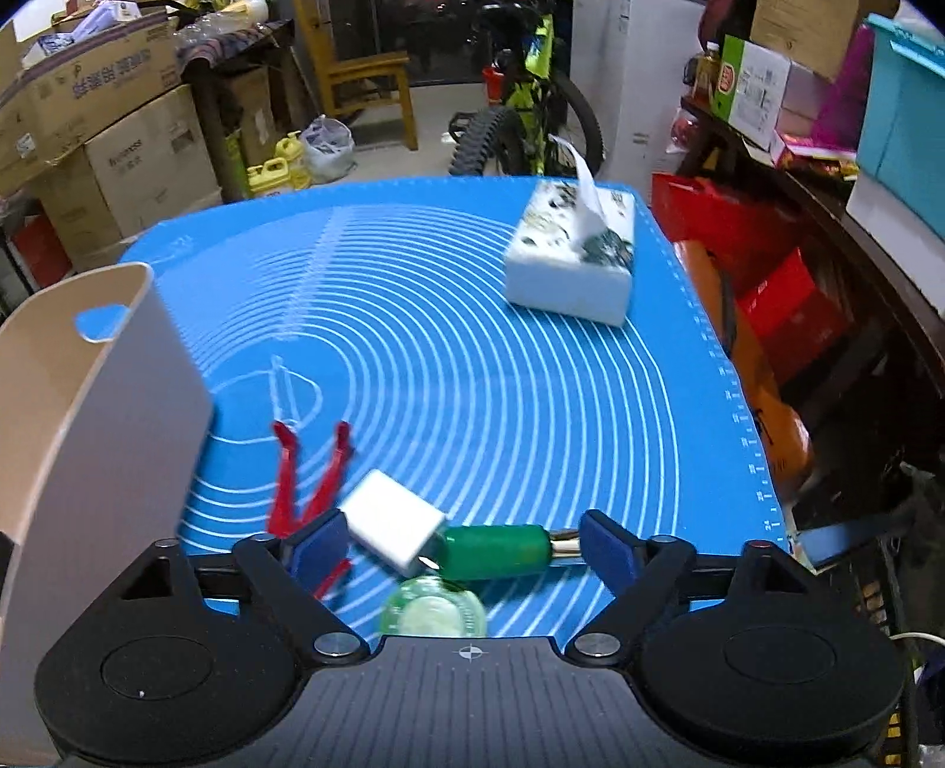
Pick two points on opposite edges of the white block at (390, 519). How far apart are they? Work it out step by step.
True size ~ 3.7 cm
Opposite edges: (369, 552), (410, 491)
Apparent size = sqrt((410 - 369)**2 + (552 - 491)**2) = 73 px
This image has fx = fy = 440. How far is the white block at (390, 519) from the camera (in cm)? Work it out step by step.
Depth = focal length * true size / apparent size = 440 * 3.7 / 73 = 22.3 cm
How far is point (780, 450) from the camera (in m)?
0.537
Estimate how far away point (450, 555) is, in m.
0.182
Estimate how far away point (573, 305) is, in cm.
30.5
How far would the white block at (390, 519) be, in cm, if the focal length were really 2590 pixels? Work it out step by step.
Depth = focal length * true size / apparent size = 2590 * 3.7 / 73 = 131.3 cm
